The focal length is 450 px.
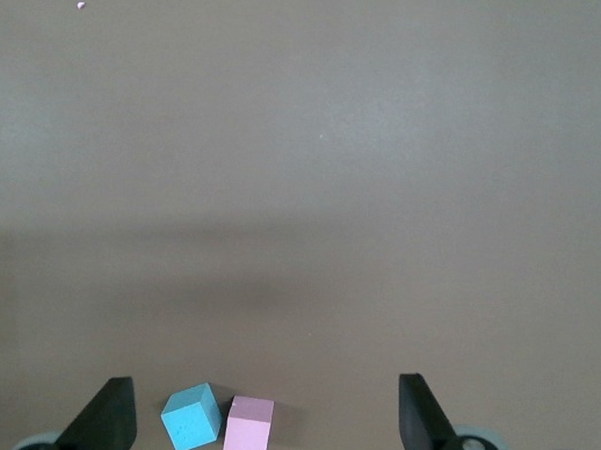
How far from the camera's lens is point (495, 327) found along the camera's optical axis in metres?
0.643

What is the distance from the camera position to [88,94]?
608 millimetres

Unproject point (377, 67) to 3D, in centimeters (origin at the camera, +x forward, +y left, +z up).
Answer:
(59.6, -10.3, 21.0)

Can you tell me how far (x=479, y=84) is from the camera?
0.596 meters

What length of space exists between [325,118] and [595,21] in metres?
0.375

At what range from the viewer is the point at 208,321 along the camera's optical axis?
2.140ft

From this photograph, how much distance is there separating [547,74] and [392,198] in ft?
0.857

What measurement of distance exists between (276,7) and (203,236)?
325mm

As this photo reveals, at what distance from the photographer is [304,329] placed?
0.650 m

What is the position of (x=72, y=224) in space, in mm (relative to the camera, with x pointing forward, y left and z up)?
(636, 325, 1)

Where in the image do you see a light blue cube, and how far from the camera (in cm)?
(192, 418), 60.9 cm

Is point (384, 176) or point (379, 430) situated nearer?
point (384, 176)

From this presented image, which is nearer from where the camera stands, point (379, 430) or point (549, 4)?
point (549, 4)

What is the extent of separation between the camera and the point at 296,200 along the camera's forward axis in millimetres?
624

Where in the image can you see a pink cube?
(250, 428)

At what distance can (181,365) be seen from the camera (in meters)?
0.662

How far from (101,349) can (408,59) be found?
0.601m

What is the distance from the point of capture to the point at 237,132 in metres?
0.613
